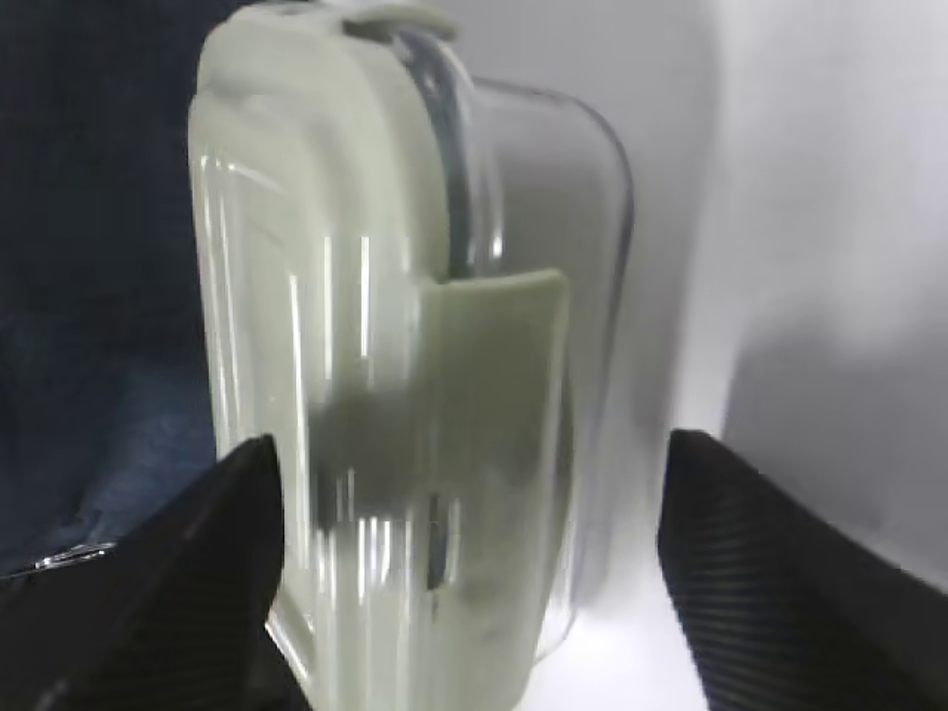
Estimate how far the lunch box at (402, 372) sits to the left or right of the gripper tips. Compared with the fingertips, the lunch box at (402, 372) sits off to the side by 1.0 centimeters left.
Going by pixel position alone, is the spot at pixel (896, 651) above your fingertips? No.
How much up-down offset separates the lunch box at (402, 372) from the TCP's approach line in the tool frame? In the wrist view, the vertical jog that puts the tool tip in line with the lunch box at (402, 372) is 2.6 centimeters up.
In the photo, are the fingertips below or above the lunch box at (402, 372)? In the photo, the fingertips are below the lunch box at (402, 372).
